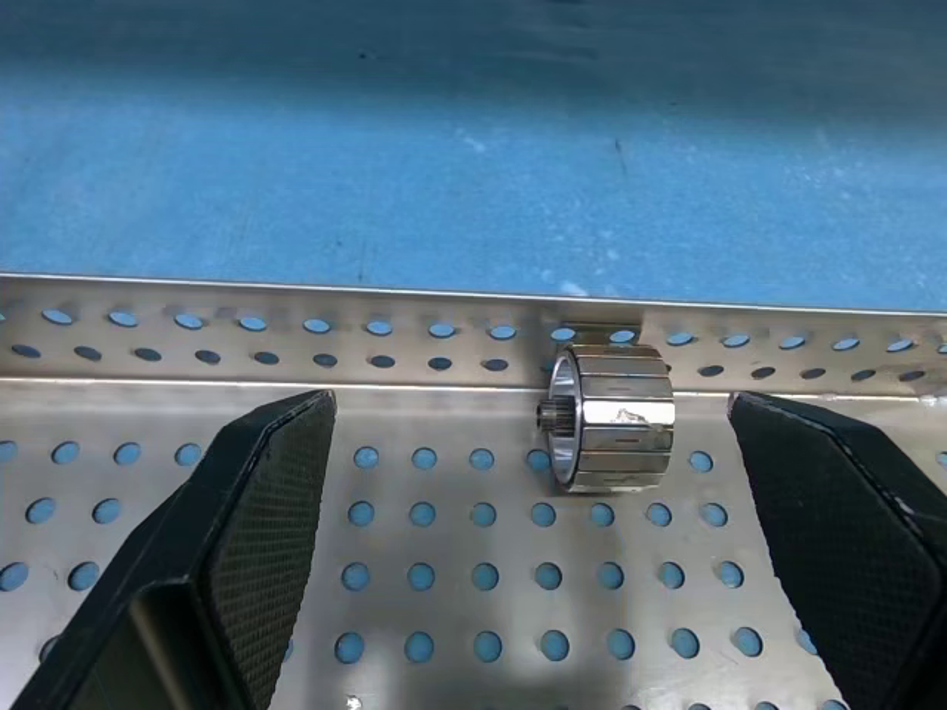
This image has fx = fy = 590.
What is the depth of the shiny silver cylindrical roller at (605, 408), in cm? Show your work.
Physical size ≈ 3.3 cm
Opposite edges: (605, 345), (605, 491)
Apparent size = 491 - 345 = 146 px
Depth = focal length * physical size / apparent size = 590 * 3.3 / 146 = 13.3 cm
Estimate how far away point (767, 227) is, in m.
0.204
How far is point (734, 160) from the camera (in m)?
0.226
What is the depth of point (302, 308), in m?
0.133
